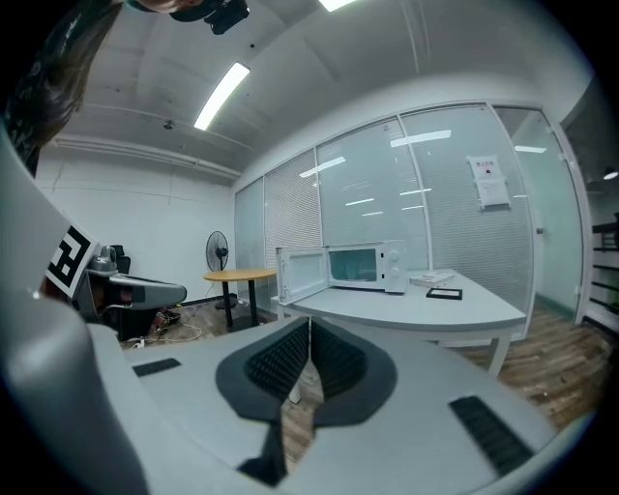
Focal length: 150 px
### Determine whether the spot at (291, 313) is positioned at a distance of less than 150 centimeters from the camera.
Yes.

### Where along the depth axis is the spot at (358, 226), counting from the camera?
143.1 centimeters.

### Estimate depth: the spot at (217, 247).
It's roughly 246.1 centimeters from the lens.

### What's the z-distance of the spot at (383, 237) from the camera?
Close to 128.8 centimeters.

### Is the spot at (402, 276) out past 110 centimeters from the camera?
No.

